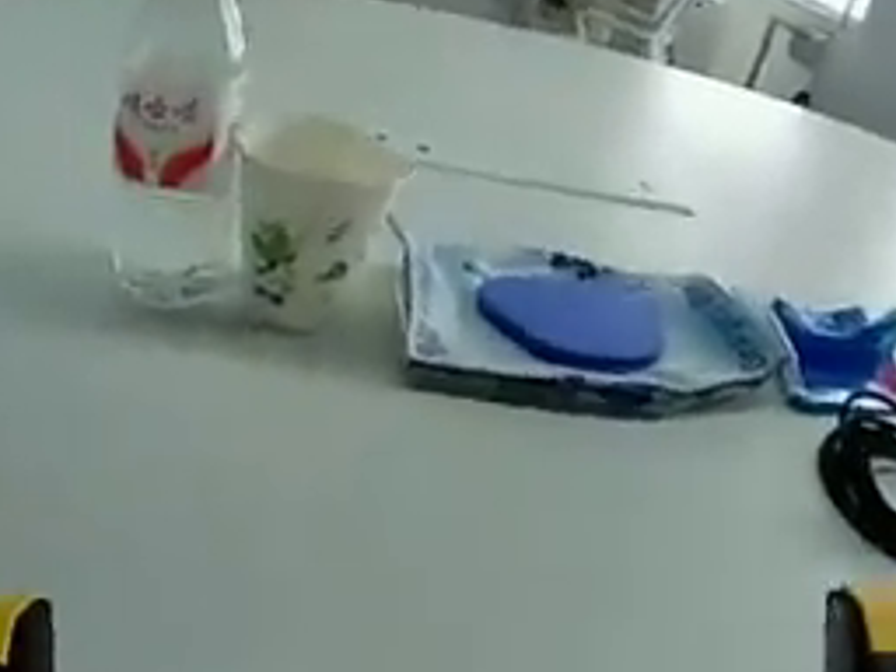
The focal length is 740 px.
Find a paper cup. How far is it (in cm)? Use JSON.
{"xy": [320, 183], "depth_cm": 29.6}
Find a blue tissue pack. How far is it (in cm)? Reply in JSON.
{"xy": [505, 323], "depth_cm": 36.9}
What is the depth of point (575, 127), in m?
0.719
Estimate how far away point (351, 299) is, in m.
0.375
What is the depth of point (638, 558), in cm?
26.8
